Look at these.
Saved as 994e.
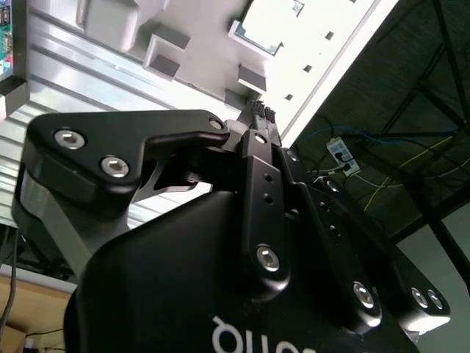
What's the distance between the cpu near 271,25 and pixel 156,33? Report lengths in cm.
roughly 11.2 cm
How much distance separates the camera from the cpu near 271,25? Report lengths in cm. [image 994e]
roughly 28.5 cm
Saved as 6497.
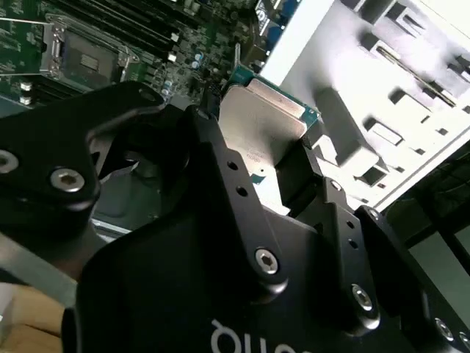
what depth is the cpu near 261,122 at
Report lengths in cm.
roughly 14.2 cm
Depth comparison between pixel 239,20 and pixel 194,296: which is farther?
pixel 239,20
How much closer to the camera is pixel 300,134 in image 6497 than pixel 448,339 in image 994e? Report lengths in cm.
114.7 cm
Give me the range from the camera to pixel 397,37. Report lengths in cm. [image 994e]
roughly 104.2 cm
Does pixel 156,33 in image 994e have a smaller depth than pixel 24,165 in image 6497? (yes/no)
no
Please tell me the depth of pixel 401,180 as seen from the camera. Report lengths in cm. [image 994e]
roughly 138.9 cm
